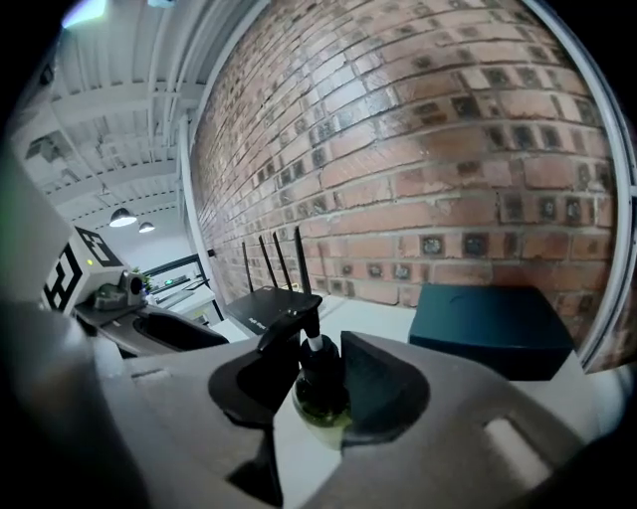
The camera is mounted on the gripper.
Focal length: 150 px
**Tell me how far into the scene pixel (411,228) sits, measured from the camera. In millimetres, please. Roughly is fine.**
262 mm

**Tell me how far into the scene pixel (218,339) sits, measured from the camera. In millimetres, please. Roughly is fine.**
139 mm

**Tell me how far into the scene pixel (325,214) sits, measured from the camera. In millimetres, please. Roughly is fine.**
385 mm

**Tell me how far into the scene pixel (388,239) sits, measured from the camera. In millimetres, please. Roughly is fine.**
299 mm

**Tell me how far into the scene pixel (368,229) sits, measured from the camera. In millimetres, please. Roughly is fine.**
321 mm

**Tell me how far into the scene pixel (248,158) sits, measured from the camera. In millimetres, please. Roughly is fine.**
549 mm

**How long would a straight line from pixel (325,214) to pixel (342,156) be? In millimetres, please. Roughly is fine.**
147 mm

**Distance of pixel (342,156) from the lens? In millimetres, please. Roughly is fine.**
305 mm

